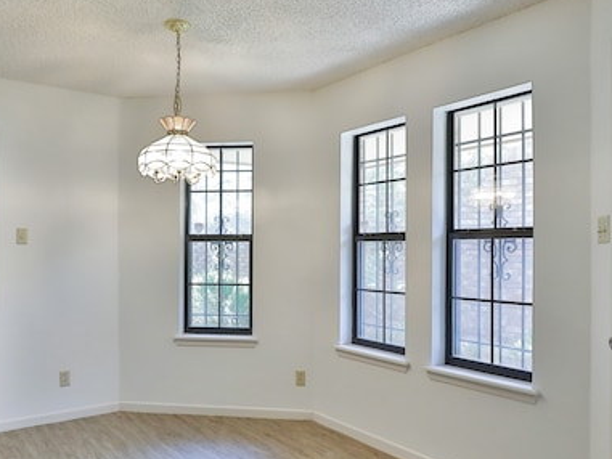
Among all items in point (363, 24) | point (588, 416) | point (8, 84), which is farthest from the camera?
point (8, 84)

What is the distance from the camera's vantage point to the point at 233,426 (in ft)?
12.8

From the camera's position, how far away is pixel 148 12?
2823 millimetres

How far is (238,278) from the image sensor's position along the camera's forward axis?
430 cm

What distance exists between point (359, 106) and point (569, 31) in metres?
1.45

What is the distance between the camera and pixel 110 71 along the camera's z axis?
3702 millimetres

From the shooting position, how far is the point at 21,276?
151 inches

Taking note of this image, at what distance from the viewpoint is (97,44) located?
322 centimetres

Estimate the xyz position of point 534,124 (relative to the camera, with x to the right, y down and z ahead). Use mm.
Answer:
(1173, -540, 2851)

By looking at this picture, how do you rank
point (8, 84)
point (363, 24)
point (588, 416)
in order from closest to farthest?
point (588, 416)
point (363, 24)
point (8, 84)

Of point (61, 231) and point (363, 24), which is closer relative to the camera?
point (363, 24)

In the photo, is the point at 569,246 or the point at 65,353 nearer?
the point at 569,246

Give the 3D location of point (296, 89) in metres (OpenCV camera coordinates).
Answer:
(-0.09, -1.10, 4.19)

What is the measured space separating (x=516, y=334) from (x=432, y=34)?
5.94ft

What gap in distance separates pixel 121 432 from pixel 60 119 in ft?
8.14

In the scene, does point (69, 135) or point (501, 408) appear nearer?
point (501, 408)

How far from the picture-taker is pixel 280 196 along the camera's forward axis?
4203 millimetres

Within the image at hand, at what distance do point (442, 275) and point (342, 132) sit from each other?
1.34m

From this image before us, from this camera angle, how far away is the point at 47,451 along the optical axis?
331 cm

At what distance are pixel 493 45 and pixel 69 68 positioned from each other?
277 cm

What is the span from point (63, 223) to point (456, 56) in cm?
309

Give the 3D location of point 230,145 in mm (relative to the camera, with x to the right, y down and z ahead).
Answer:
(-633, -689, 4309)

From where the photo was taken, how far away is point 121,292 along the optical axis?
4.24 m
